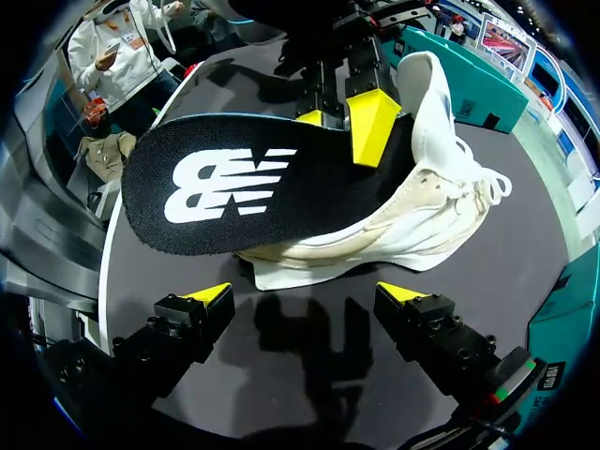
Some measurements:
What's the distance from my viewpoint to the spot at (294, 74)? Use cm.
roughly 36.4 cm
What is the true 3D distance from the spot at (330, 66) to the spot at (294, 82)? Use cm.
roughly 28.9 cm
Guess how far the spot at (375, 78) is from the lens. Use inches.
roughly 3.0 in
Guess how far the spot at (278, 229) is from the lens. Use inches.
roughly 3.5 in
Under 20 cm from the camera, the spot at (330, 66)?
yes
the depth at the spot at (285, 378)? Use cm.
roughly 13.2 cm
